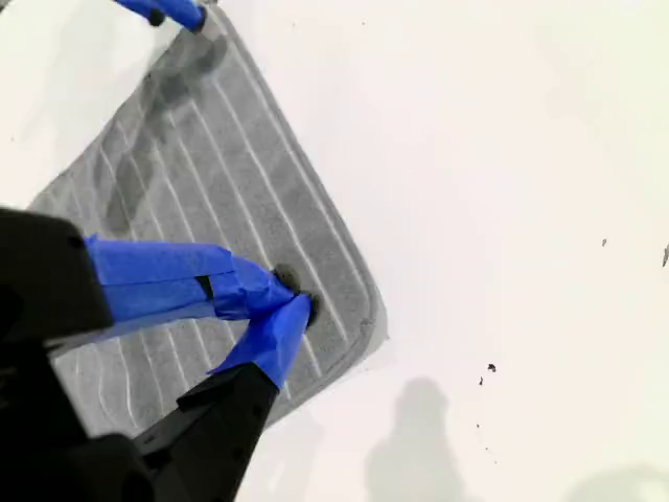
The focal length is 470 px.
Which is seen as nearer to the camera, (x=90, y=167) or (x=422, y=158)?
(x=422, y=158)

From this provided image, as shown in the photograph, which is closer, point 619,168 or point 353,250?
point 619,168

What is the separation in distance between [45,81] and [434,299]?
52.2cm

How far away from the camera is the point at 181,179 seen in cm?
35.6

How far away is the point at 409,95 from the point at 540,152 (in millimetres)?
82

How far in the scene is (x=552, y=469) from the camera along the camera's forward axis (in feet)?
0.667

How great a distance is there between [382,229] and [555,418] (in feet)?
0.409

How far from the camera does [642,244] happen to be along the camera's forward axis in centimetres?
20.0

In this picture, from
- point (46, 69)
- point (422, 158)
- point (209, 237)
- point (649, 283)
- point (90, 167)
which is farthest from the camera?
point (46, 69)

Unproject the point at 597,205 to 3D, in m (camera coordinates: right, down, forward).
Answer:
(0.115, -0.020, 0.211)

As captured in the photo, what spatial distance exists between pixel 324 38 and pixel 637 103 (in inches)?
7.42

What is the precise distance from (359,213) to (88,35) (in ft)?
1.336

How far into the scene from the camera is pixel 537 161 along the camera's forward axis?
0.227m

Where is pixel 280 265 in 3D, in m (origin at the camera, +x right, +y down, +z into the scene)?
(-0.036, 0.009, 0.292)

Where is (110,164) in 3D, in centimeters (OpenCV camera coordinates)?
(-19.9, -7.4, 41.4)

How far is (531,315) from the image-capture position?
0.715ft

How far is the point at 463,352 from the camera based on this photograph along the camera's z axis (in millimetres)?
231

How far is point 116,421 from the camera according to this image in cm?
33.9

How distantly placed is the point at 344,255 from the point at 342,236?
0.012 metres

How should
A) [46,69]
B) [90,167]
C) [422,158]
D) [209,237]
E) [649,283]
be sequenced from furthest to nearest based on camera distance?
[46,69] → [90,167] → [209,237] → [422,158] → [649,283]

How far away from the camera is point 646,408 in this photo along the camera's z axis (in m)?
0.190

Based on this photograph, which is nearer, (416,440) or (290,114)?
(416,440)

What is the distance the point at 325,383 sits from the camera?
265 millimetres
